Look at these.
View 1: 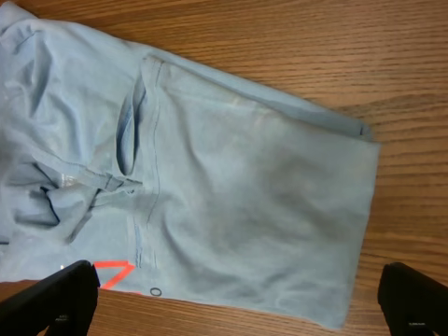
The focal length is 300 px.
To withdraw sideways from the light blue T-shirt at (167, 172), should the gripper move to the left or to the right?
right
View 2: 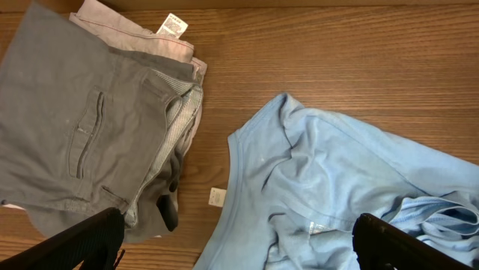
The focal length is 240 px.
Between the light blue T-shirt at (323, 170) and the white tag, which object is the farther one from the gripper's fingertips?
the white tag
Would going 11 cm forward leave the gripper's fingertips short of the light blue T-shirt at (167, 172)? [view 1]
yes
